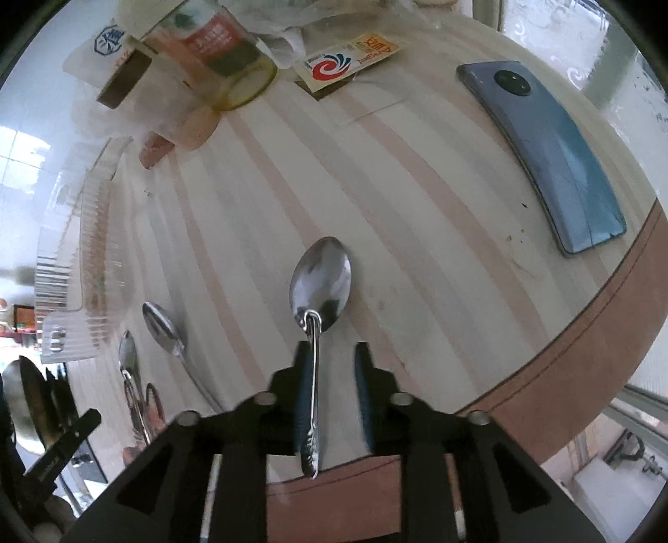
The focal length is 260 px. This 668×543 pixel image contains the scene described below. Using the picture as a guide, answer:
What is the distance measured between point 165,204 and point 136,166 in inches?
5.20

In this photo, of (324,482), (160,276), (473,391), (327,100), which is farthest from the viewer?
(160,276)

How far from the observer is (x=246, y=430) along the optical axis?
6.4cm

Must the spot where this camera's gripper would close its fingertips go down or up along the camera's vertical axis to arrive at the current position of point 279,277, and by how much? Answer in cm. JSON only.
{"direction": "up", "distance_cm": 4.0}

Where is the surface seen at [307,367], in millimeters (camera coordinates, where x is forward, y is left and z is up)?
(99, 10, -33)

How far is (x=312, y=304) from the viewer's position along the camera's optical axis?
0.435ft

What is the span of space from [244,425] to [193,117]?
0.245m

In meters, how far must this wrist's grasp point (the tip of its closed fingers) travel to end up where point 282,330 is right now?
0.043

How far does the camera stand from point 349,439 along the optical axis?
137 mm

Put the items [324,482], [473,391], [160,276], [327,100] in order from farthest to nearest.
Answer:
[160,276]
[327,100]
[324,482]
[473,391]

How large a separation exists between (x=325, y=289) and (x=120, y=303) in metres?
0.264

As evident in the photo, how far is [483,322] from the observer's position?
4.72 inches

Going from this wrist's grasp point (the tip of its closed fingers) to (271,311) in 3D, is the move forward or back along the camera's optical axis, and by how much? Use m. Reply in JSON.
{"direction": "forward", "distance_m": 0.031}

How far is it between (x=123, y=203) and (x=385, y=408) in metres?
0.372

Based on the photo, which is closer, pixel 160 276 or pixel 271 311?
pixel 271 311

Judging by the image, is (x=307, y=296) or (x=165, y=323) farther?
(x=165, y=323)

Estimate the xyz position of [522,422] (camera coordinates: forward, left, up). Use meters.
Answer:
(0.104, -0.111, -0.082)

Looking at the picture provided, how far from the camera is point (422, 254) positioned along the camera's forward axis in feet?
0.439

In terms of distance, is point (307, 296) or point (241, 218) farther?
point (241, 218)

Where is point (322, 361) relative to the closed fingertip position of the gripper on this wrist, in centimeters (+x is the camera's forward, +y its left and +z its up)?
(1.7, 0.7, -0.9)

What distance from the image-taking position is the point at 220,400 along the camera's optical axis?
0.555ft

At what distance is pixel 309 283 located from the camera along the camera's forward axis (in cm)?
13.4

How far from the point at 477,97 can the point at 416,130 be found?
0.059 meters

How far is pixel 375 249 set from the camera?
142 mm

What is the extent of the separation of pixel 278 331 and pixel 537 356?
0.157m

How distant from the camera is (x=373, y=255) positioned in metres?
0.142

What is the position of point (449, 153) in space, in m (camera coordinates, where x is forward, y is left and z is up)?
(0.132, -0.072, 0.080)
